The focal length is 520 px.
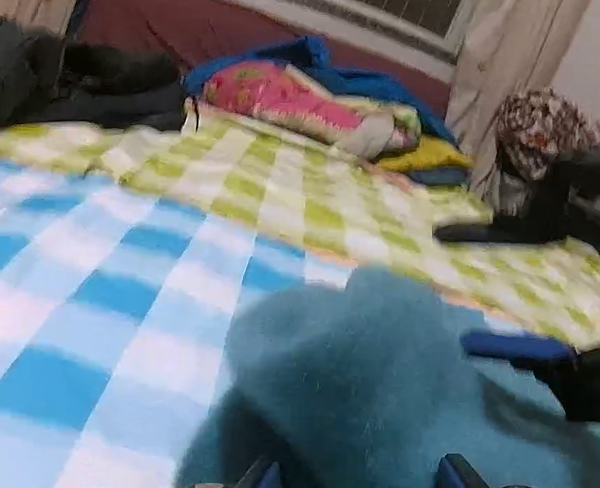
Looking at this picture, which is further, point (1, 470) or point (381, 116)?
point (381, 116)

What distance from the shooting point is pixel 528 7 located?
6.274ft

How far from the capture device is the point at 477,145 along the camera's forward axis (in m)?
2.054

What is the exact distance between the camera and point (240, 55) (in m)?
1.847

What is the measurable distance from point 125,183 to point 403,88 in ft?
5.367

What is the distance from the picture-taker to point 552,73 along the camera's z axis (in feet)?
6.923

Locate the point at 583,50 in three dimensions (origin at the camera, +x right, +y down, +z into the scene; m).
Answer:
(1.265, -0.970, 2.078)

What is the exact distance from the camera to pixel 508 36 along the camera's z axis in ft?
6.372

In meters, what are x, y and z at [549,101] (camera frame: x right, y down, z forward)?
(0.933, -0.590, 1.822)

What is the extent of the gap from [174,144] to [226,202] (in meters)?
0.240

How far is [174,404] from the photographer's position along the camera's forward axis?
0.836ft

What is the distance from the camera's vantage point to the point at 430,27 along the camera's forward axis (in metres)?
2.237

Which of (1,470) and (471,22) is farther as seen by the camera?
(471,22)

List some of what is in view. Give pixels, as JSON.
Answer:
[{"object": "garment", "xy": [394, 387]}]

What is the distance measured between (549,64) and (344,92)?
101.0 centimetres

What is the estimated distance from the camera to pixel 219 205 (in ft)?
1.898

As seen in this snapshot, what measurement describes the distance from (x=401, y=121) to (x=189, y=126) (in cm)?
102.6

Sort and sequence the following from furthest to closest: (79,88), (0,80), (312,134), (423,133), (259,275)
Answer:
(423,133) > (312,134) > (79,88) > (0,80) > (259,275)
